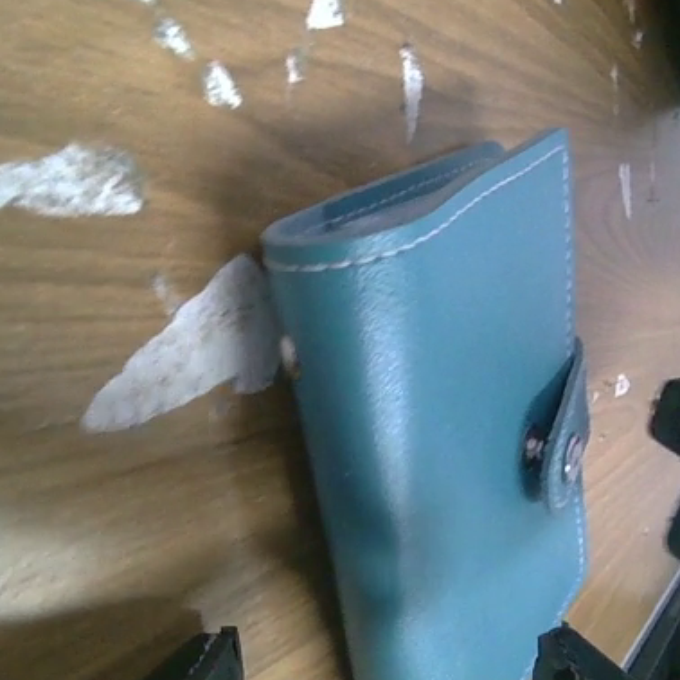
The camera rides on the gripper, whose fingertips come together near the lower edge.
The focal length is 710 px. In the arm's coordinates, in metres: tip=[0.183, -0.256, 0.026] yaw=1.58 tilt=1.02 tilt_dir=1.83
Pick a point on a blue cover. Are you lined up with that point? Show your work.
Blue cover: pixel (423, 285)
Where the gripper would land if lowered straight down: (267, 634)
Offset right in the picture ≈ 0.007 m
Offset up in the picture ≈ 0.051 m
Picture right, in the arm's axes = (cos(yaw), sin(yaw)) = (cos(1.58), sin(1.58)) = (-0.009, 1.000)
Picture up, in the arm's axes = (-sin(yaw), cos(yaw)) = (-1.000, -0.009)
Move = offset right × picture right + offset up × picture up = 0.007 × (-0.009, 1.000) + 0.051 × (-1.000, -0.009) = (-0.051, 0.007) m
New position = tip + move = (0.183, -0.256) + (-0.051, 0.007) = (0.132, -0.249) m
Distance to move = √((-0.051)² + 0.007²) = 0.051 m
Lined up (within 0.02 m)? 0.051 ≥ 0.02, so no
